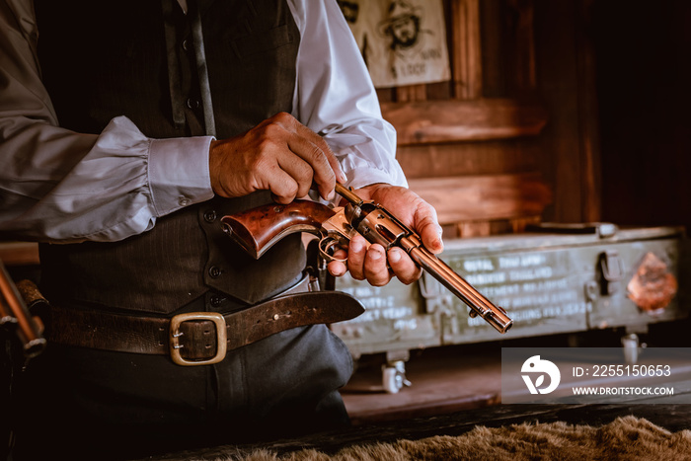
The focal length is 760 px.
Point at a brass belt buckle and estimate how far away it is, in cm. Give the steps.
Position in the image: (197, 317)
Edges: (169, 342), (226, 334)
Span in pixels = √((226 − 169)² + (342 − 334)²) = 58 px
Actual span ≈ 6.0 cm
Distance = focal length × actual span ÷ span in pixels = 760 × 6.0 ÷ 58 = 78.6 cm
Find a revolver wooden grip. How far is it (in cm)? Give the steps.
Position in the image: (274, 224)
Edges: (228, 234), (333, 210)
Span in pixels = √((333 − 228)² + (234 − 210)²) = 108 px
Actual span ≈ 11.2 cm
Distance = focal length × actual span ÷ span in pixels = 760 × 11.2 ÷ 108 = 78.8 cm
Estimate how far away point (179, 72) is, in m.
0.816
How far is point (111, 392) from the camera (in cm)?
79.9
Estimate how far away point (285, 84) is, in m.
0.877
